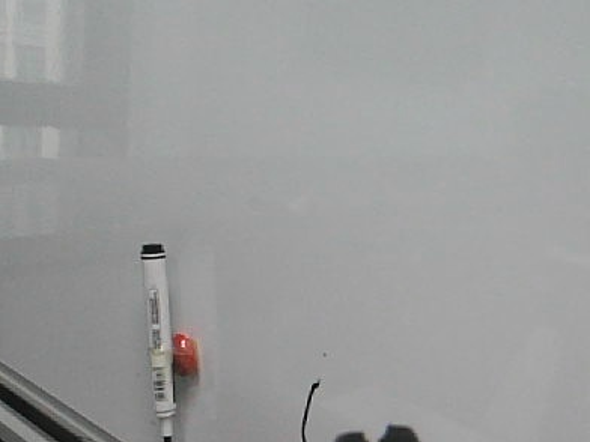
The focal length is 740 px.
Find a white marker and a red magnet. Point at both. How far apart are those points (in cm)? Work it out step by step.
White marker: at (154, 254), depth ≈ 48.4 cm
Red magnet: at (184, 345), depth ≈ 49.5 cm
Gap across the image ≈ 6.2 cm
Depth gap = 49.5 - 48.4 = 1.1 cm
Straight-line distance = √(gap across the image² + depth gap²) = √(6.2² + 1.1²) = 6.3 cm
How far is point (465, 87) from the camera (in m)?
0.343
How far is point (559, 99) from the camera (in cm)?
31.7
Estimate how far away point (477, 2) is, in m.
0.333
